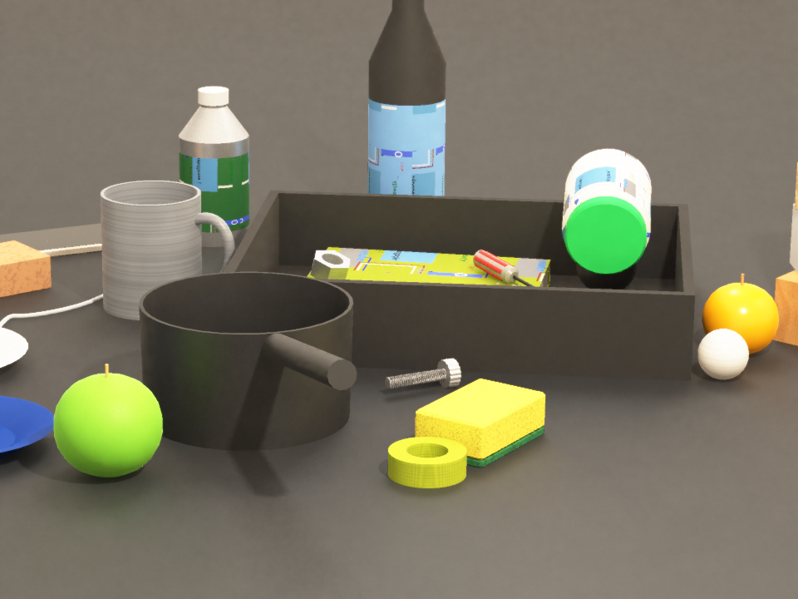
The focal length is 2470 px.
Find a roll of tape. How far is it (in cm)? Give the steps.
Position in the image: (427, 462)
Endpoints: (388, 462), (465, 462)
Apparent size = 465 − 388 = 77 px
Actual size ≈ 5.8 cm
Distance from the camera = focal length × actual size / apparent size = 2470 × 5.8 / 77 = 186.1 cm
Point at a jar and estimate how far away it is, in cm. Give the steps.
Position in the image: (607, 211)
Endpoints: (564, 211), (650, 211)
Apparent size = 650 − 564 = 86 px
Actual size ≈ 7.7 cm
Distance from the camera = focal length × actual size / apparent size = 2470 × 7.7 / 86 = 221.2 cm
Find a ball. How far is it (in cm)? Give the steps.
Position in the image: (723, 353)
Endpoints: (705, 336), (741, 372)
Apparent size = √((741 − 705)² + (372 − 336)²) = 51 px
Actual size ≈ 4.2 cm
Distance from the camera = focal length × actual size / apparent size = 2470 × 4.2 / 51 = 203.4 cm
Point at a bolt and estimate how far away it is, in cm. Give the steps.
Position in the image: (441, 374)
Endpoints: (385, 382), (460, 371)
Apparent size = √((460 − 385)² + (382 − 371)²) = 76 px
Actual size ≈ 6.5 cm
Distance from the camera = focal length × actual size / apparent size = 2470 × 6.5 / 76 = 211.2 cm
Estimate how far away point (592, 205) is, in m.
2.181
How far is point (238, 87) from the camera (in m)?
3.178
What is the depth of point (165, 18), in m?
3.633
